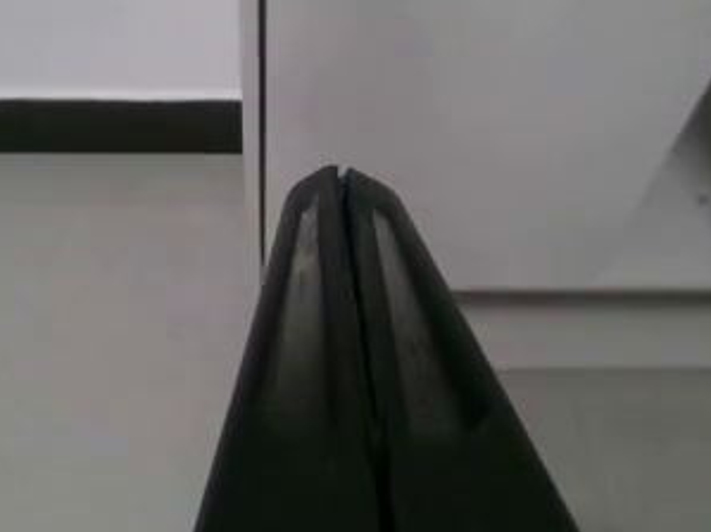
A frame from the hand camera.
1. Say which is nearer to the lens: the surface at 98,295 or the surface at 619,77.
the surface at 619,77
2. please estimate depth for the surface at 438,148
379 millimetres
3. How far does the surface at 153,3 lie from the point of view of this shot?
551 millimetres
